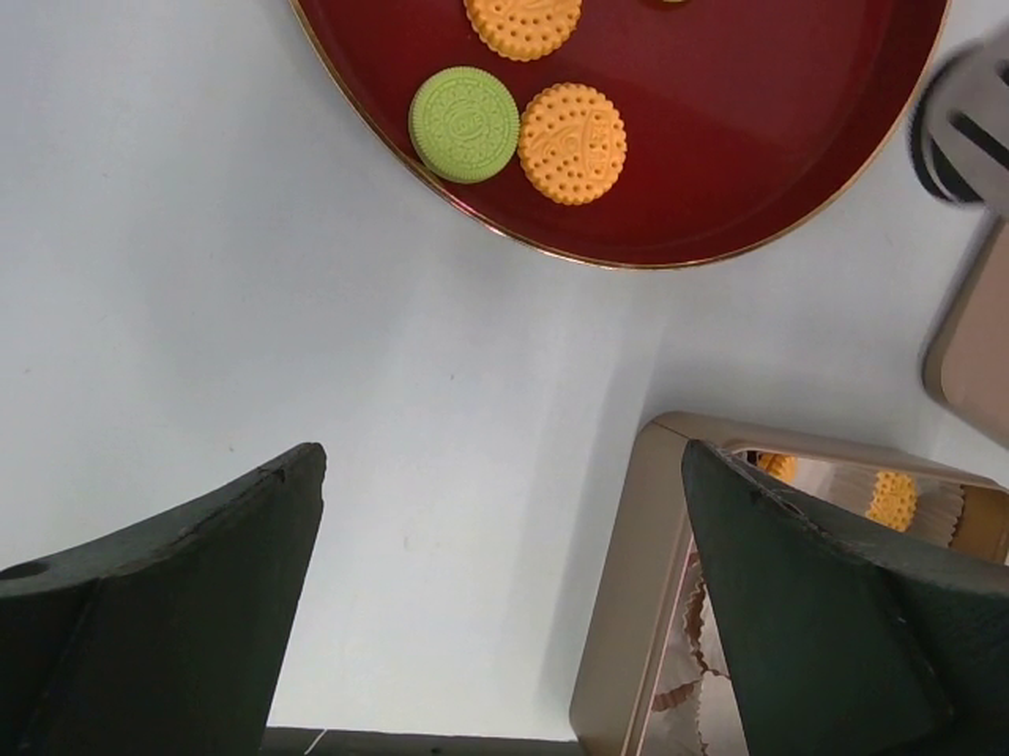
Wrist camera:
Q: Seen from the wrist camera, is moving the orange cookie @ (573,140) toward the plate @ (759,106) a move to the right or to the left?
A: Right
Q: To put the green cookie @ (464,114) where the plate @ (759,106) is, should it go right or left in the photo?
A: Right
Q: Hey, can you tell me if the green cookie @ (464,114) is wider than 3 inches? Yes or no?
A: No
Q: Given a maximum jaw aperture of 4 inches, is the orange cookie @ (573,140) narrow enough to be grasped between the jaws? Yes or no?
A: Yes
